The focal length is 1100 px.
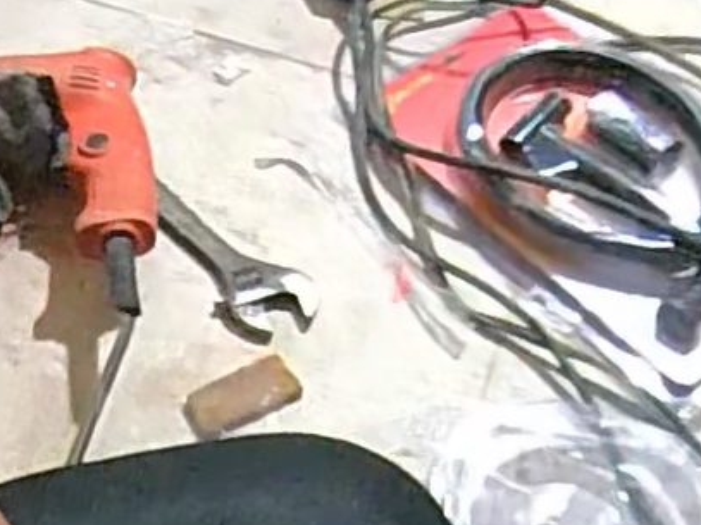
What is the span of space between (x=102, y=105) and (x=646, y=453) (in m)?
0.370

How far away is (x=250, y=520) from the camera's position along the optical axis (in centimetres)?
43.9

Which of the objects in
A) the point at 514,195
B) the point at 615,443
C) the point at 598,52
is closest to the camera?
the point at 615,443

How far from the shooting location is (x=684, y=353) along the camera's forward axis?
0.661 meters

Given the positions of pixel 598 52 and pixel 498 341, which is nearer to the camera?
pixel 498 341

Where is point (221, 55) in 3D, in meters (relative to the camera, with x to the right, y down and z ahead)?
(-0.094, -0.151, 0.790)

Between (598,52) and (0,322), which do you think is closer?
(0,322)

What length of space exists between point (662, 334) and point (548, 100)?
16.7 centimetres

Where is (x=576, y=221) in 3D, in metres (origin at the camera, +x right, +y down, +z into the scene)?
(0.134, -0.026, 0.689)

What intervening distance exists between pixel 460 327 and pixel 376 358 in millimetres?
55

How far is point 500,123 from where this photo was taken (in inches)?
28.45

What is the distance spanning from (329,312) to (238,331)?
0.060m

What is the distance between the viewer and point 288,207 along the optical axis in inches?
28.25

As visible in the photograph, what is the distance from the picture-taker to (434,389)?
0.638m

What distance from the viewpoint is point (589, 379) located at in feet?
2.147

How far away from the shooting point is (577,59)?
762 mm

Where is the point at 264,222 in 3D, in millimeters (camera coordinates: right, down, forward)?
(-56, -26, 712)

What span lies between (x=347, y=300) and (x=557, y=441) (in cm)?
14.6

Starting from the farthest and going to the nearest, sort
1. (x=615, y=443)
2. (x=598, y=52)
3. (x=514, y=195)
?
(x=598, y=52) > (x=514, y=195) > (x=615, y=443)

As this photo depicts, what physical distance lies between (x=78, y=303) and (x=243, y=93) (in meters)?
0.203

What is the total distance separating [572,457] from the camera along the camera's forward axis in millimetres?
614

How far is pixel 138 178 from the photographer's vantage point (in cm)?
64.4
